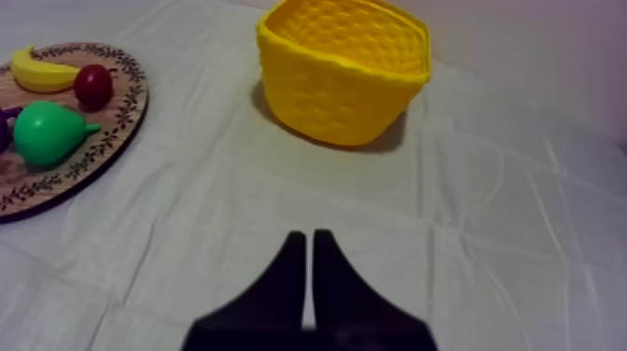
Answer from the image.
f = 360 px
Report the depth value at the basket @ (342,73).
0.311m

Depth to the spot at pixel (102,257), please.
0.247m

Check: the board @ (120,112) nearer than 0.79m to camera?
yes

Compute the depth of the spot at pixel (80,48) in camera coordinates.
0.406m

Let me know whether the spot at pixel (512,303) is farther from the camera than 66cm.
no

